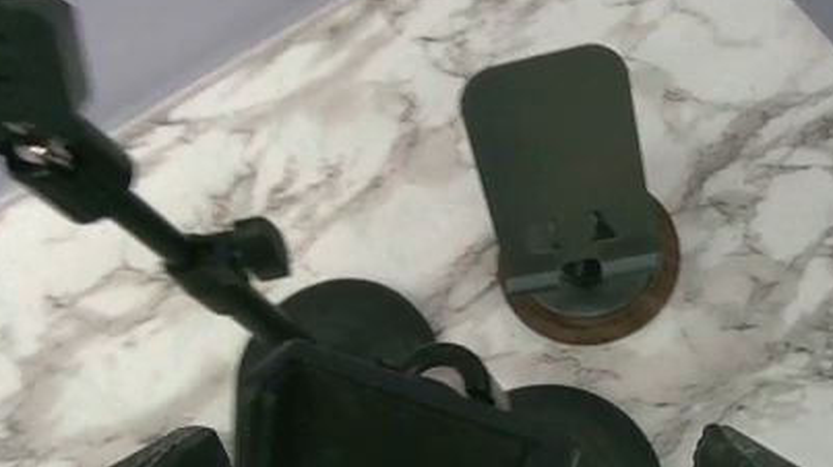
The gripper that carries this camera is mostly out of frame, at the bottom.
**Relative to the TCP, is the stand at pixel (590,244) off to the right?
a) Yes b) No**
a

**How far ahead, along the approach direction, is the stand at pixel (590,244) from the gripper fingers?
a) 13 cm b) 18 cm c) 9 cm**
b

